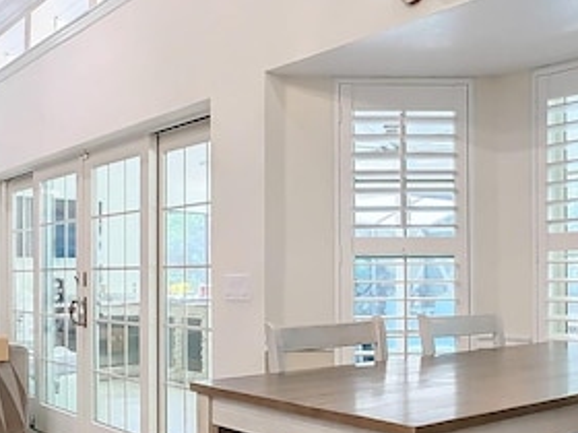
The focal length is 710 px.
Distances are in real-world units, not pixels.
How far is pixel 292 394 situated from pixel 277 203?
1584 millimetres

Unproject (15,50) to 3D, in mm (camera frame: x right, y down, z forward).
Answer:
(-2025, -1243, 5883)

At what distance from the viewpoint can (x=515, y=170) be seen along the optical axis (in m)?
2.84

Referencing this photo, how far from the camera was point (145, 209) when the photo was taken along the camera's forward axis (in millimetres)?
4093

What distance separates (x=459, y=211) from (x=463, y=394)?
62.8 inches

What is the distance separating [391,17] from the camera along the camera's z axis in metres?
2.47

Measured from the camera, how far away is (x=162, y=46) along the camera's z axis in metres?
3.80

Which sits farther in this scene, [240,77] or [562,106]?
[240,77]

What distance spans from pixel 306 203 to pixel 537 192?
0.97 metres

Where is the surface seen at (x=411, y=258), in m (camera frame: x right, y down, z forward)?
(0.53, 0.18, 2.98)

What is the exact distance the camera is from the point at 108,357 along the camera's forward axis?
4491mm

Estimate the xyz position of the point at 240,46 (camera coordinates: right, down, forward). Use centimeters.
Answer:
(-19, -74, 322)

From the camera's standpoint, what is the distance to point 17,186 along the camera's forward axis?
19.6 feet

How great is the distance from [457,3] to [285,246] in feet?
4.13

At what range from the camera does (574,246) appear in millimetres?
2601

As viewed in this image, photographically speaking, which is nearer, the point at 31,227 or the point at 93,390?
the point at 93,390

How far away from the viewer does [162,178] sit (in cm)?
406

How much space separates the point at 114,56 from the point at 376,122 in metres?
1.87

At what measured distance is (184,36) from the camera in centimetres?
362

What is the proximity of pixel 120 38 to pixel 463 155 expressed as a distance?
7.22ft

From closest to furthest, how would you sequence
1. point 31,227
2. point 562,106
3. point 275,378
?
1. point 275,378
2. point 562,106
3. point 31,227

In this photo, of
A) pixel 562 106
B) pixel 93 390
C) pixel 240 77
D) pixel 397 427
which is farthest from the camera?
pixel 93 390

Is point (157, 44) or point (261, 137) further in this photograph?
point (157, 44)
